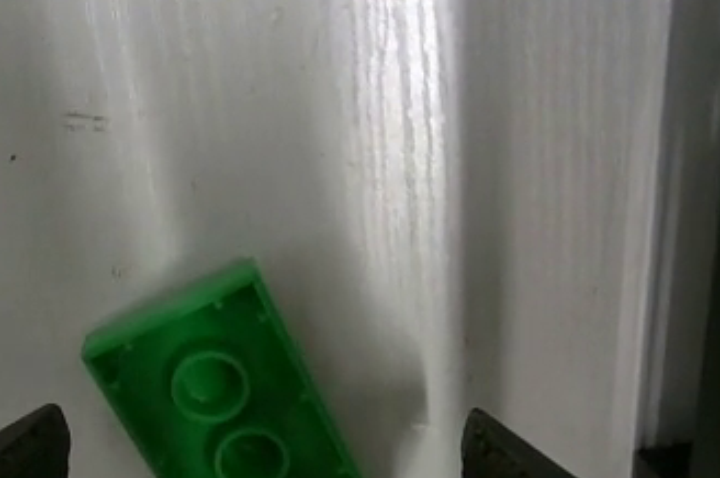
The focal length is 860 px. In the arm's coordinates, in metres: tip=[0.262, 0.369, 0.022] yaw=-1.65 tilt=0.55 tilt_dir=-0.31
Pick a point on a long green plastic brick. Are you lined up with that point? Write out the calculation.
Long green plastic brick: pixel (200, 373)
Where the gripper would land: (260, 425)
Offset right in the picture ≈ -0.010 m
Offset up in the picture ≈ 0.010 m
Picture right, in the arm's axes = (cos(yaw), sin(yaw)) = (cos(-1.65), sin(-1.65)) = (-0.079, -0.997)
Picture up, in the arm's axes = (-sin(yaw), cos(yaw)) = (0.997, -0.079)
Move = offset right × picture right + offset up × picture up = -0.010 × (-0.079, -0.997) + 0.010 × (0.997, -0.079) = (0.011, 0.009) m
New position = tip + move = (0.262, 0.369) + (0.011, 0.009) = (0.273, 0.378) m
Length of the move = √(0.011² + 0.009²) = 0.014 m
Lined up (within 0.02 m)? 0.014 < 0.02, so yes
